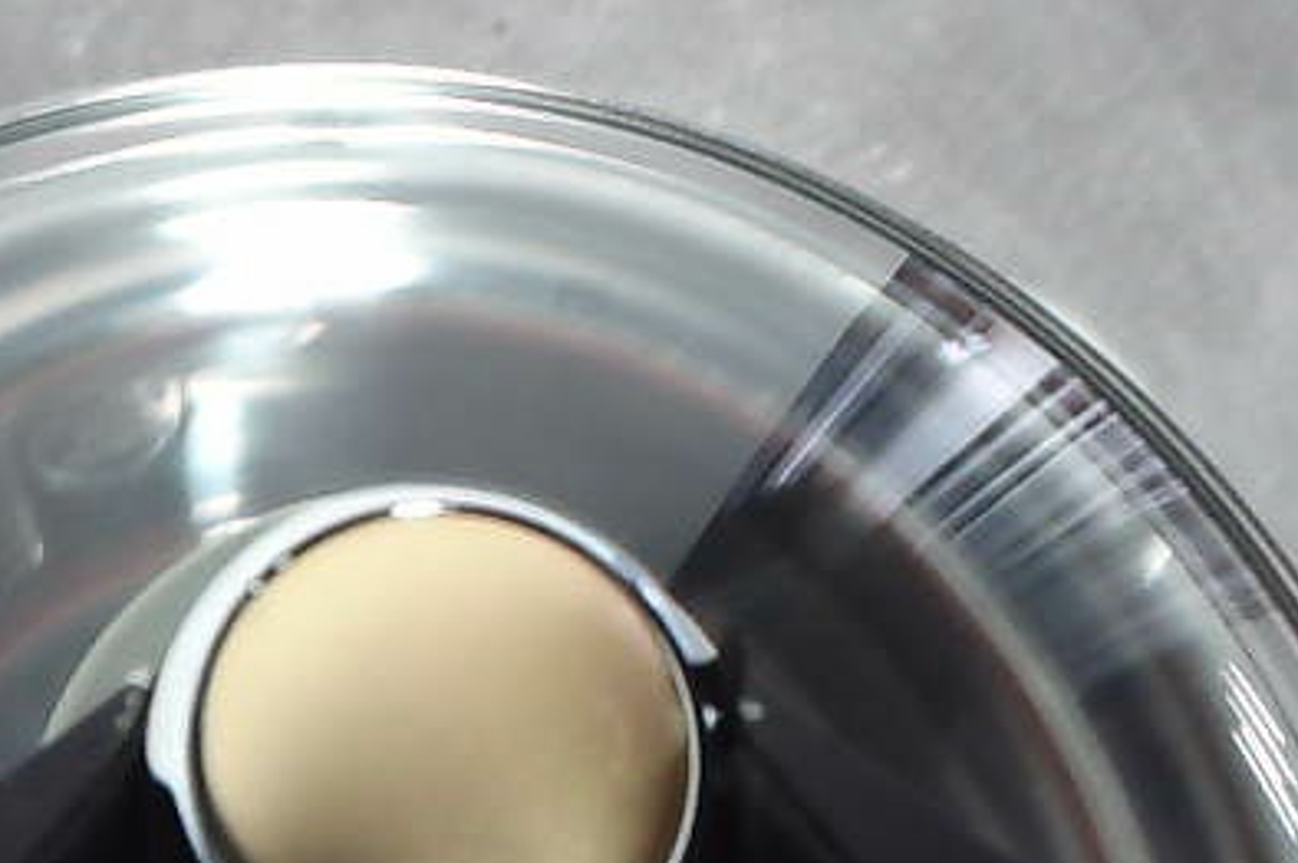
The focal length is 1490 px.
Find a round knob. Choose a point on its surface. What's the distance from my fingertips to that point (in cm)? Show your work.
Where the fingertips would meet: at (435, 716), depth ≈ 13.3 cm
Round knob: at (446, 709), depth ≈ 10.9 cm
Ahead = object depth - fingertip depth = 10.9 - 13.3 = -2.4 cm
Right of the fingertips ≈ 0.1 cm
Down from the fingertips ≈ -0.5 cm
Straight-line distance = √(ahead² + right² + down²) = √((-2.4)² + 0.1² + (-0.5)²) = 2.5 cm
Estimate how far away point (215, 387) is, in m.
0.21
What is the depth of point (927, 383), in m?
0.20
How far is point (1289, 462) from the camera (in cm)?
39.0
